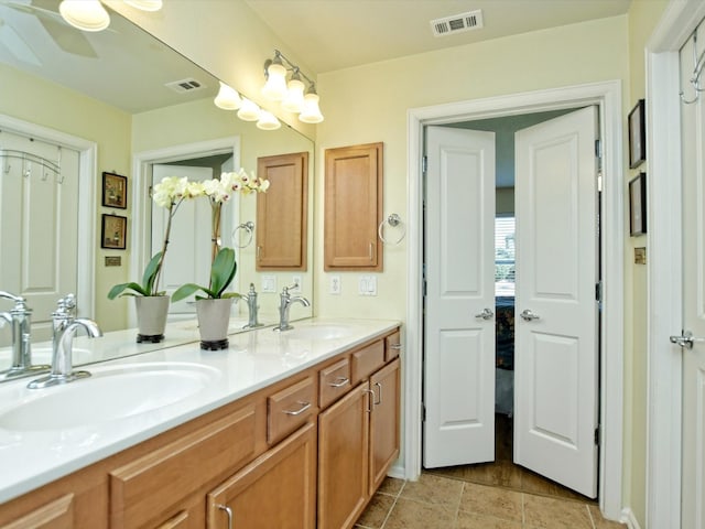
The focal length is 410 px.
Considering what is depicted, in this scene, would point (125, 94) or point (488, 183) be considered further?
point (488, 183)

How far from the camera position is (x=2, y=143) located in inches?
42.9

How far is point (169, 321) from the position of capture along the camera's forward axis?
1631 millimetres

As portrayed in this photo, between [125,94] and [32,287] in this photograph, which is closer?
[32,287]

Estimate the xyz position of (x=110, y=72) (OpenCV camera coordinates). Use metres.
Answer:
(-0.82, -0.65, 1.38)

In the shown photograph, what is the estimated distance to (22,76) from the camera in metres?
1.13

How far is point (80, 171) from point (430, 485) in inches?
87.6

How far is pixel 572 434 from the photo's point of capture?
7.15 ft

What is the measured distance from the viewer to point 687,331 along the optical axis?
152 cm

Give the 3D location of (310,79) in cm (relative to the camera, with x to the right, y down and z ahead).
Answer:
(-27, -116, 258)

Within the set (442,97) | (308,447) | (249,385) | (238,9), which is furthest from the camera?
(442,97)

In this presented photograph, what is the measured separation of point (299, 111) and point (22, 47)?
1.40 metres

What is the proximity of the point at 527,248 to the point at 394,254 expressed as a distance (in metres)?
0.78

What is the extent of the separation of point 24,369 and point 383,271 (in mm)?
1727

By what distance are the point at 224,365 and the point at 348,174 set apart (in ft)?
5.16

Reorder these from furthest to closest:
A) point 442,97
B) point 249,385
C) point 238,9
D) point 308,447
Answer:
1. point 442,97
2. point 238,9
3. point 308,447
4. point 249,385

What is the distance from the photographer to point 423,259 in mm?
2426

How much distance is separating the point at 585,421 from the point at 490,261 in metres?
0.98

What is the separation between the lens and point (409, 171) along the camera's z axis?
238 centimetres

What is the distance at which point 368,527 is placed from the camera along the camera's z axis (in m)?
1.90

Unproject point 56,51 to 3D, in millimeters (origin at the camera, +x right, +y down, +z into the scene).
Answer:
(-880, -634, 1214)

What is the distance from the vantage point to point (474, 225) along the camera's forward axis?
247 centimetres

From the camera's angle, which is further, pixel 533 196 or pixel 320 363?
pixel 533 196
